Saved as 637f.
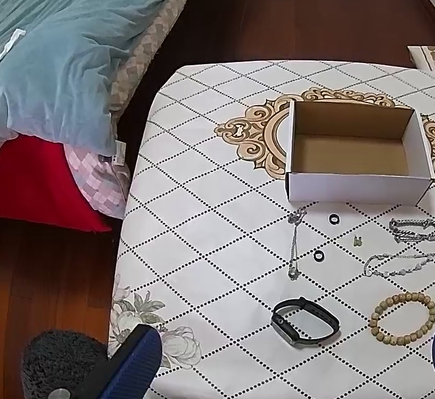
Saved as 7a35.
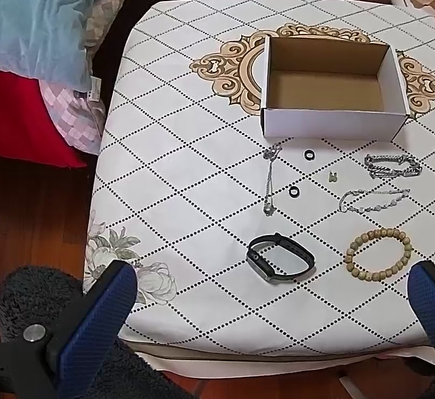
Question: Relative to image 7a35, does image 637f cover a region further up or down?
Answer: up

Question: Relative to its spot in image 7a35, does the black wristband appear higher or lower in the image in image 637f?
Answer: lower

